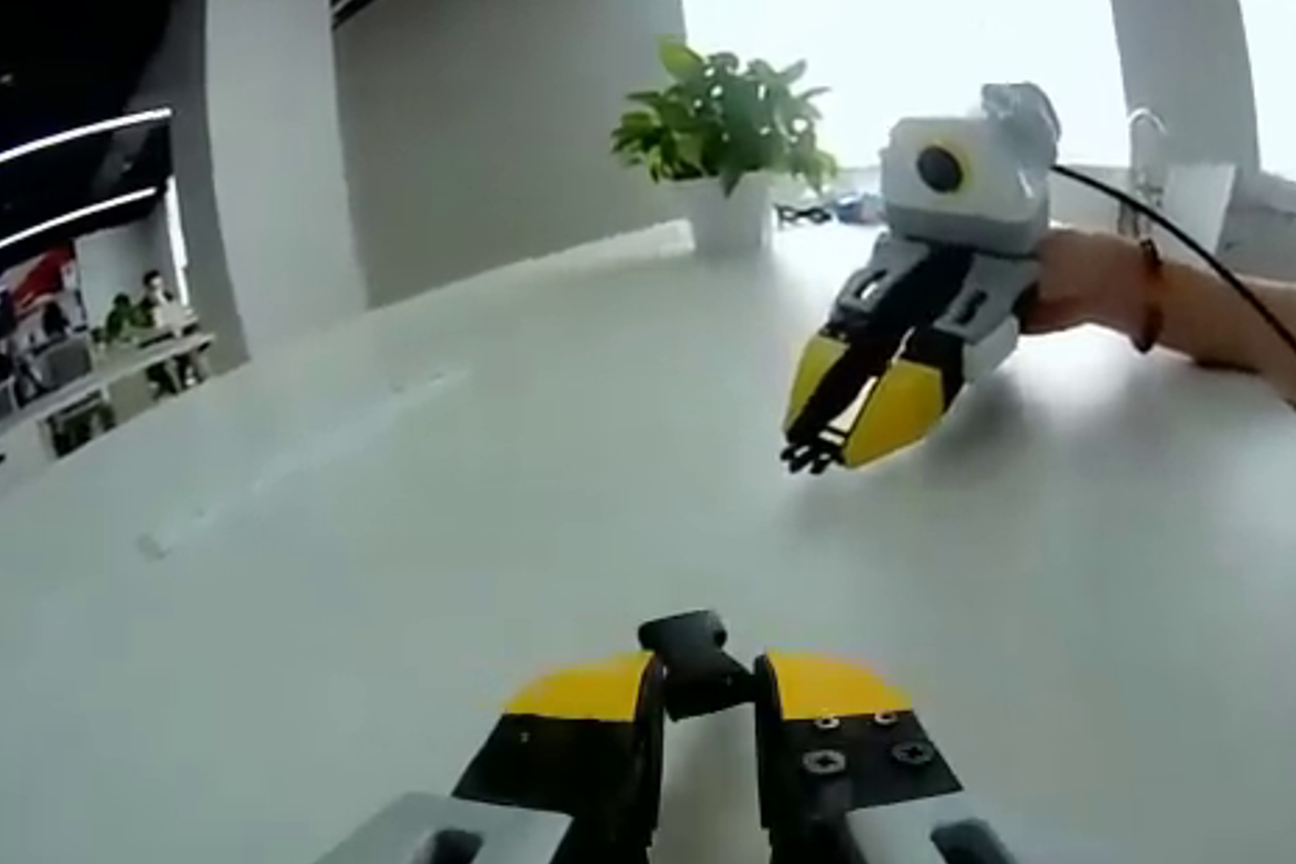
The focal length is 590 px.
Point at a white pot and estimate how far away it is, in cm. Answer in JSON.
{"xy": [731, 224], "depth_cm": 89.4}
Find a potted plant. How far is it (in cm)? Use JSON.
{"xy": [726, 126], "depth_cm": 82.1}
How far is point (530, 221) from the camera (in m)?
2.746
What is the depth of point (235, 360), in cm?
213.1
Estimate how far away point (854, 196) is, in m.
1.234
